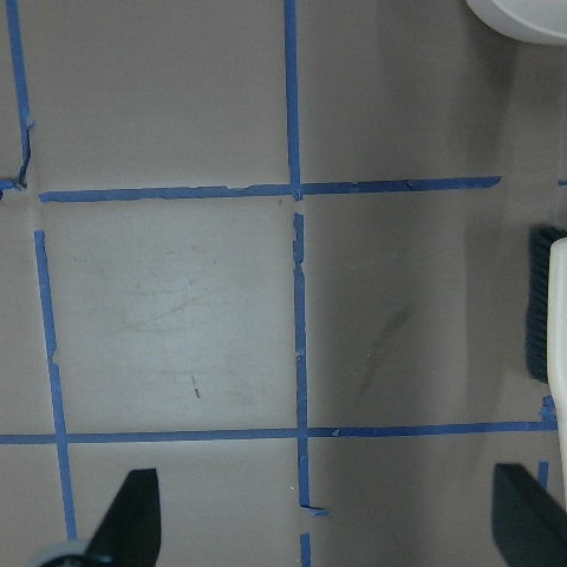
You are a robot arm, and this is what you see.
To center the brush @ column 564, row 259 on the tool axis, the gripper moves 22 centimeters to the right and 5 centimeters up.
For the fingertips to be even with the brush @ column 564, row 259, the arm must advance 30 centimeters.
